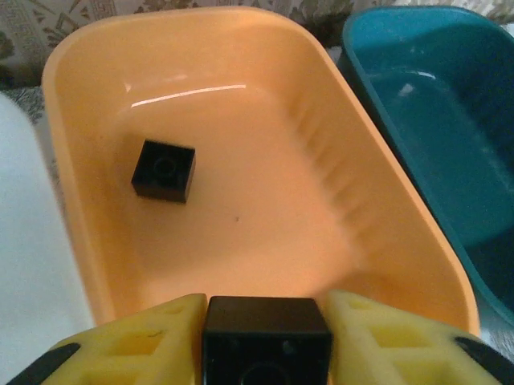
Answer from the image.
Lining the jaws up with the orange-yellow tray at pixel column 72, row 64 requires a translation of 4.1in to the left and 2.4in up.
Depth-wise, along the approach, the orange-yellow tray at pixel column 72, row 64 lies in front of the fingers by 4.4in.
Measured at the fingertips, my distance to the black lego at pixel column 267, row 329 is 0.9in.
